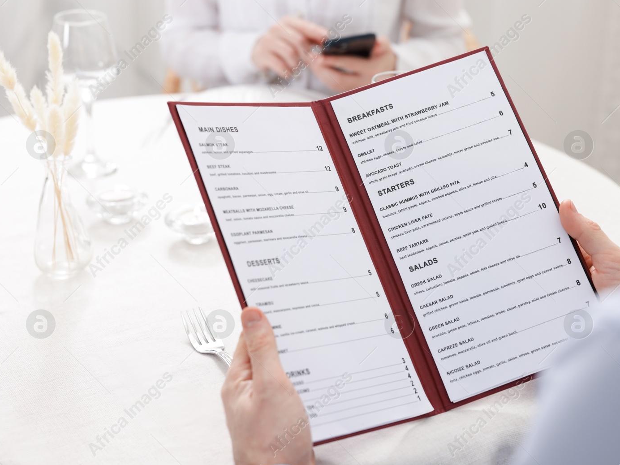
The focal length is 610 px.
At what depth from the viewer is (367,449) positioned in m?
0.61

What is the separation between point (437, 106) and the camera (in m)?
0.72

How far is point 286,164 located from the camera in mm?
672

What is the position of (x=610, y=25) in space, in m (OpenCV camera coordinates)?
(1.22, -0.84, 2.50)

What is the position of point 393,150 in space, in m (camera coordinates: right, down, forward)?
(0.10, -0.09, 0.70)

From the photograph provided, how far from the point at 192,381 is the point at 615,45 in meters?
2.47

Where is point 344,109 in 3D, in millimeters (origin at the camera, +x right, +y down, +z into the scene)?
(40, -141, 704)

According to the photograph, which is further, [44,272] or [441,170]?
[44,272]

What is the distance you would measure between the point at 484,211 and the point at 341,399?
270 mm

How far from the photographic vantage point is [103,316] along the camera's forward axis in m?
0.79

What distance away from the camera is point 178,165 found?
1.16 meters

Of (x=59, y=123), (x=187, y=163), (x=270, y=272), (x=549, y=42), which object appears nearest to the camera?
(x=270, y=272)

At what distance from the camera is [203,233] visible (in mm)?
947

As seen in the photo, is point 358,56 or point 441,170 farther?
point 358,56

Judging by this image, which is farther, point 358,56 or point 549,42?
point 549,42

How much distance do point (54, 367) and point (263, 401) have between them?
0.90ft

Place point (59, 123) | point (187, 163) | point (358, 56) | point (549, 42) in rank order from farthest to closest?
point (549, 42) > point (358, 56) > point (187, 163) > point (59, 123)

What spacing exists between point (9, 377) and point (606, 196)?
3.16ft

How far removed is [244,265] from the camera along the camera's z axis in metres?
0.62

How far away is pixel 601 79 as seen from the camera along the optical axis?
2596mm

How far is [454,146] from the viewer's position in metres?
0.72

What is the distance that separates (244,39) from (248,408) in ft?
4.18

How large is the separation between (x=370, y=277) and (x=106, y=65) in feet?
2.55
